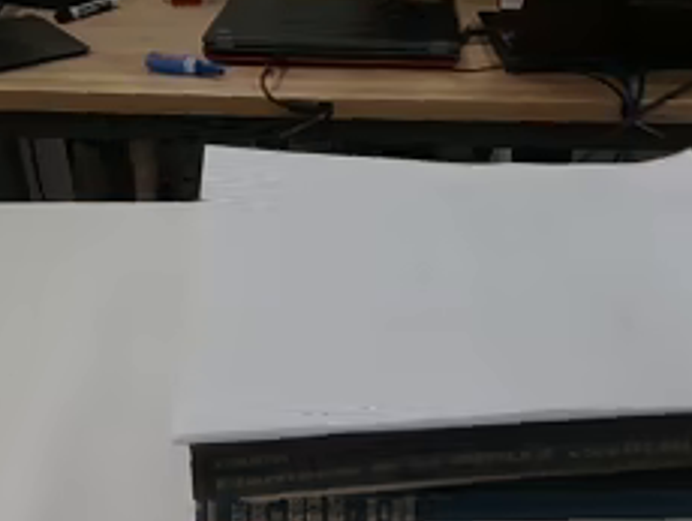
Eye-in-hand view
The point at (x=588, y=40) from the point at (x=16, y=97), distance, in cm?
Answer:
77.8cm
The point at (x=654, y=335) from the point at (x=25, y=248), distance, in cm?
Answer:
47.9cm
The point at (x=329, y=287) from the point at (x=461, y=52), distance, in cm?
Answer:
101.5cm
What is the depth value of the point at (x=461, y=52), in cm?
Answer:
135.1cm
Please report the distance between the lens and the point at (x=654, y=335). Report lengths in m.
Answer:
0.376m
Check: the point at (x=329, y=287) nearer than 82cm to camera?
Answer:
yes
